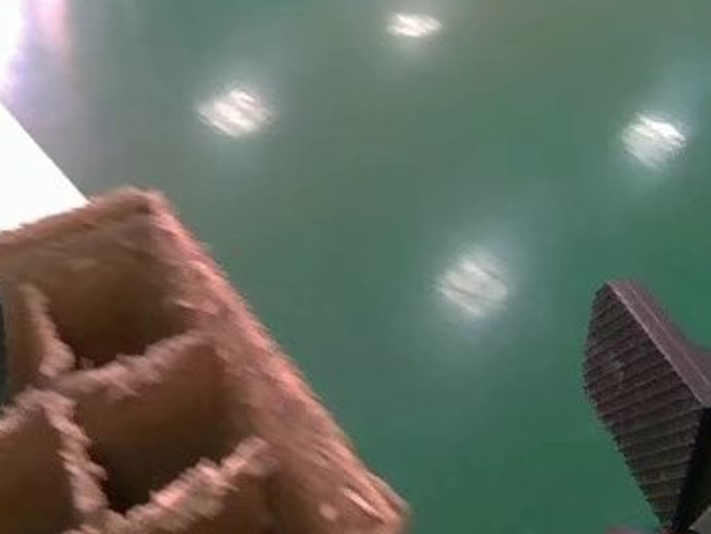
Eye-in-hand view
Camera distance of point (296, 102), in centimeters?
229.4 centimeters.
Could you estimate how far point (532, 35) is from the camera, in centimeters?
265.1 centimeters.
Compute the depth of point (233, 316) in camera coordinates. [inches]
18.2 inches.
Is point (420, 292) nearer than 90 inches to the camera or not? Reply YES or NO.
YES.
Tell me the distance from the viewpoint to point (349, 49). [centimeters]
250.7 centimeters.
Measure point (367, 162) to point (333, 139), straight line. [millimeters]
115 millimeters.
